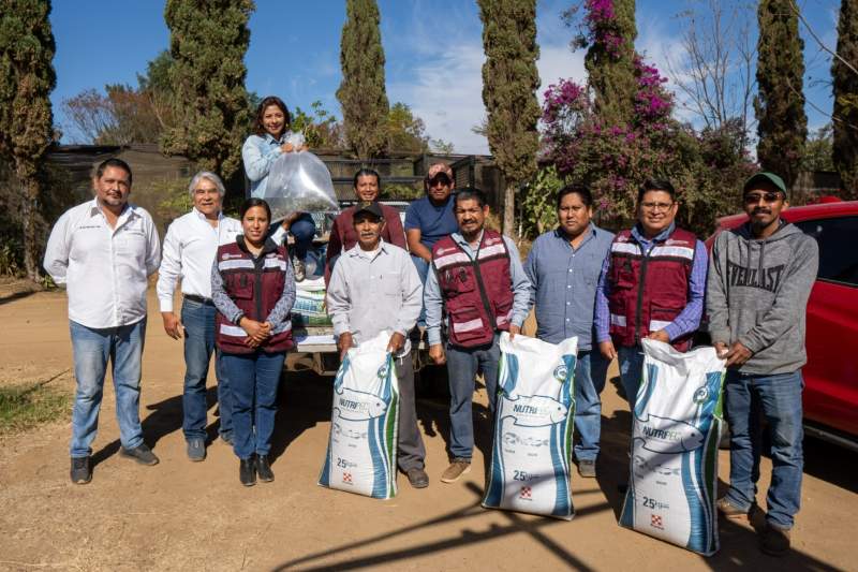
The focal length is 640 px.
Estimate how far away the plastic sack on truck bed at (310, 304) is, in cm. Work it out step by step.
Endpoints: (310, 279), (310, 326)
True size ≈ 33.9 cm
Size in pixels = 326 - 279 = 47 px
Distance from the camera = focal length · true size / size in pixels = 640 · 33.9 / 47 = 461.6 cm
